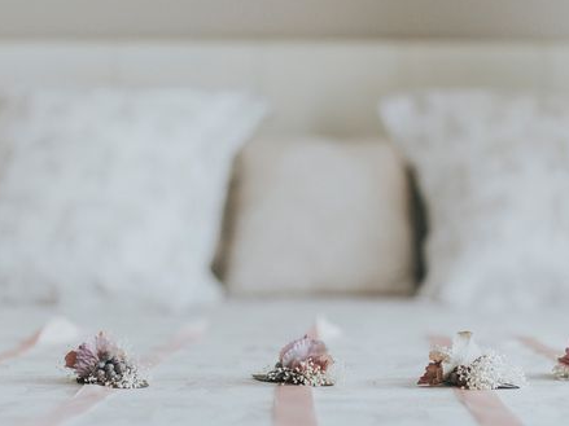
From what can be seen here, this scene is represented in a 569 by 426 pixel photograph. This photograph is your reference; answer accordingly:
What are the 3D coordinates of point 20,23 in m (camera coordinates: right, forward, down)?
(-0.68, 2.42, -0.49)

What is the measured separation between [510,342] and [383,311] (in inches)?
16.7

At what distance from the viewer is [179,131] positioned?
189cm

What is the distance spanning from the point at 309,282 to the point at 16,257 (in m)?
0.58

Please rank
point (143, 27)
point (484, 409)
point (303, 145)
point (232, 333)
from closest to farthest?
point (484, 409), point (232, 333), point (303, 145), point (143, 27)

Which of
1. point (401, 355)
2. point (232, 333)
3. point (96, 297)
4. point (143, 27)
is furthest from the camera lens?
point (143, 27)

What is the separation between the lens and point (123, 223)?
5.76ft

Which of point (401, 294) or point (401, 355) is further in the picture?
point (401, 294)

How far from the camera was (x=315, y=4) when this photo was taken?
2.38 metres

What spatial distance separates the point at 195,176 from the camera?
1.88m

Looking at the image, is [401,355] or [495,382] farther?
[401,355]

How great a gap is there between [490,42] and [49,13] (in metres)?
1.13

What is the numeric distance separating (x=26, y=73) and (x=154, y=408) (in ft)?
5.46

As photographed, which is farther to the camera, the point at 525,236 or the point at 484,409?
the point at 525,236

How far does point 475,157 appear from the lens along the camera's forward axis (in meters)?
1.87

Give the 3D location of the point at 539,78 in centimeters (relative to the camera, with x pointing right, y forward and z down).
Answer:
(63, 228, -33)

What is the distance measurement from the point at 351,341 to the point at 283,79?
3.74 ft

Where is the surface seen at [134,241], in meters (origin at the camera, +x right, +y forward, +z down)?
(-0.28, 1.74, 0.05)

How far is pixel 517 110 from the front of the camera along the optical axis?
1927 millimetres

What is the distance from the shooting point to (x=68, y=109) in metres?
1.91

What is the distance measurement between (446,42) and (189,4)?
26.1 inches

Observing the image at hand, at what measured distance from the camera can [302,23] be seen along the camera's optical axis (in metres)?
2.38

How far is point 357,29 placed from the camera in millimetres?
2379
